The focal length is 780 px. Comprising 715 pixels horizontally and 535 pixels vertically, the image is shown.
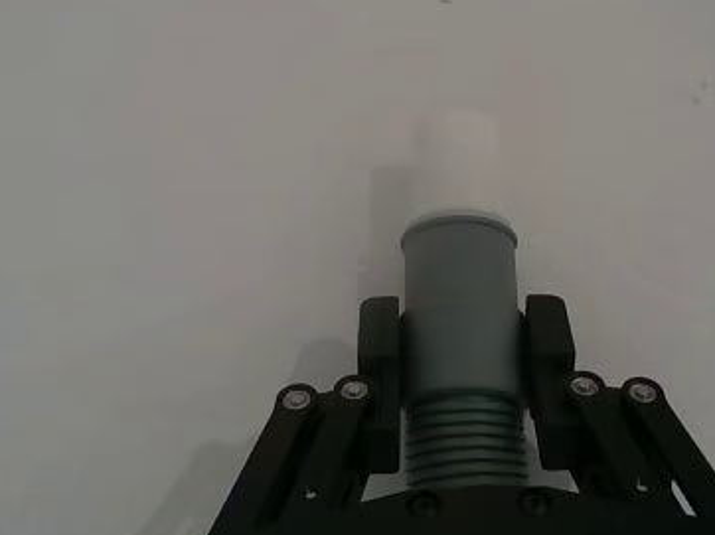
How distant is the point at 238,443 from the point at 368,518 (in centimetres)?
6.3

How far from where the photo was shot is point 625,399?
138 millimetres

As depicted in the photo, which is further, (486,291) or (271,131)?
(271,131)

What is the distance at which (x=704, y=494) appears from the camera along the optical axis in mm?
116

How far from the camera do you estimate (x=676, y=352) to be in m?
0.164

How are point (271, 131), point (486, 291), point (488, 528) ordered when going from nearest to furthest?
point (488, 528)
point (486, 291)
point (271, 131)

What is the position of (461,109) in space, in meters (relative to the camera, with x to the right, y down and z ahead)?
(0.027, -0.041, 0.196)

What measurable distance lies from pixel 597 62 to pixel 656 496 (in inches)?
5.06

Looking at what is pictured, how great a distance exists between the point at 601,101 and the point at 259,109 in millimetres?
89

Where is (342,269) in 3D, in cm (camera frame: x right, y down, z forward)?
(-0.3, 0.0, 18.3)

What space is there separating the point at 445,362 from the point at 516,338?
1.6cm

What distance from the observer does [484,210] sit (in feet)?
0.533

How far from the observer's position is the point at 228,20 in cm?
21.4

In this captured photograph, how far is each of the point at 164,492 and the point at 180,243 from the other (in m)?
0.056

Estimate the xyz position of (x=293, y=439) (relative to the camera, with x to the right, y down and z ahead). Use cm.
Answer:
(-1.1, 3.0, 13.8)

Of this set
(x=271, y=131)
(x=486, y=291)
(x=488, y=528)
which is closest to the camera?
(x=488, y=528)

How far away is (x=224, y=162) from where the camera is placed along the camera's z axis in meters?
0.194

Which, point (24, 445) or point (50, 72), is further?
point (50, 72)

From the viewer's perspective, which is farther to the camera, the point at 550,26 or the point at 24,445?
the point at 550,26

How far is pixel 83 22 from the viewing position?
0.216 m

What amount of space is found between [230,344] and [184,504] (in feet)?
0.112

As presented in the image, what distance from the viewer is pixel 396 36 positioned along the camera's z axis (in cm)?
20.9

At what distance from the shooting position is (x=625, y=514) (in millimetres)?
105
